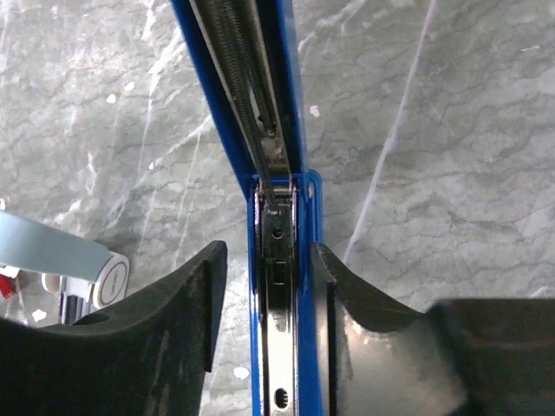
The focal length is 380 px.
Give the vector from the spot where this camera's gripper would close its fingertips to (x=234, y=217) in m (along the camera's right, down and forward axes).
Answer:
(-0.016, -0.014, 0.025)

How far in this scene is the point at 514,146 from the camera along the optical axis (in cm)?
15.1

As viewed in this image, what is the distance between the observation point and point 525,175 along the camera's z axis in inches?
6.00

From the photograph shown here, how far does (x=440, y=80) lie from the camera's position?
0.151 meters

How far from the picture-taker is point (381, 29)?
5.95 inches

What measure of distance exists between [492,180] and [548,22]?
2.50 inches

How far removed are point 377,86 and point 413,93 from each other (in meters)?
0.015

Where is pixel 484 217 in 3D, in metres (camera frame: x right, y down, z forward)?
(0.088, 0.004, 0.158)

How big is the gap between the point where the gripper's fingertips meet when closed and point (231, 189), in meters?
0.039

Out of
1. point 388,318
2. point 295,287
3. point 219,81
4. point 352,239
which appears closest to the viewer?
point 388,318

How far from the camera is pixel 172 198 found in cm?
17.8

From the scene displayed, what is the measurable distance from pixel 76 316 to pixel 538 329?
19.3cm

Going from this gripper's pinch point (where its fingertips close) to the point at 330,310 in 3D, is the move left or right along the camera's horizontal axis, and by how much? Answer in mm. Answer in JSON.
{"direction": "right", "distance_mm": 17}

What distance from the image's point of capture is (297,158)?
129mm

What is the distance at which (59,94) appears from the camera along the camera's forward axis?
17.7cm

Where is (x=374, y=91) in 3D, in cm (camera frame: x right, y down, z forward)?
(4.0, -4.9, 15.6)

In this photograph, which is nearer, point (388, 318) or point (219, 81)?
point (388, 318)

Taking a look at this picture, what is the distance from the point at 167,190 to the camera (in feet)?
0.582

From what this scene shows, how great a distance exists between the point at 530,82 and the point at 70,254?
189 mm

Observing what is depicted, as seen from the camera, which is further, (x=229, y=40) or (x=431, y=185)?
(x=431, y=185)

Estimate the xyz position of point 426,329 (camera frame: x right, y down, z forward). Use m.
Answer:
(0.017, 0.014, 0.041)

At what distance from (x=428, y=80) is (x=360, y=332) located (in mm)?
125

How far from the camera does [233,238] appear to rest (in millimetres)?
177

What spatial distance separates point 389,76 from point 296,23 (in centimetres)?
4.5

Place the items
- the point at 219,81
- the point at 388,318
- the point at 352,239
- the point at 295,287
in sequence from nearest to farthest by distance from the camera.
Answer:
1. the point at 388,318
2. the point at 219,81
3. the point at 295,287
4. the point at 352,239

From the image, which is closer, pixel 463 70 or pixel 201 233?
pixel 463 70

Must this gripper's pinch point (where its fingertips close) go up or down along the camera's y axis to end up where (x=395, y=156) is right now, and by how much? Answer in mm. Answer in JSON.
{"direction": "up", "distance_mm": 40}
